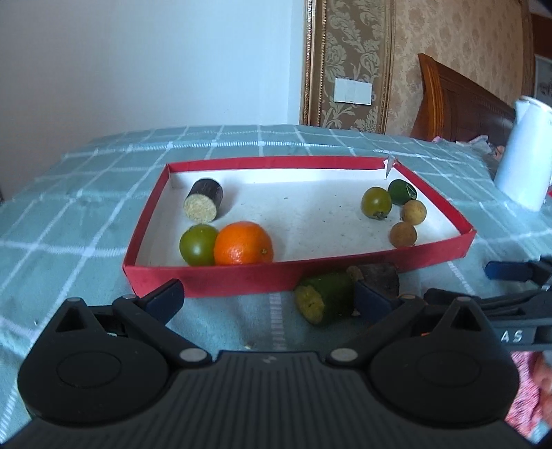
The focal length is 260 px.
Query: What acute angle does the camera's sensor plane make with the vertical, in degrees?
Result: 34
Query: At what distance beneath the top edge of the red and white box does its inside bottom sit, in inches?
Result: 1.3
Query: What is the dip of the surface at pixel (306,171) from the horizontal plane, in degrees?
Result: 66
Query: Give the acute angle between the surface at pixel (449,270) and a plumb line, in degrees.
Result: 90
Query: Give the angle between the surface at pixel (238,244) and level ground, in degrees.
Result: 36
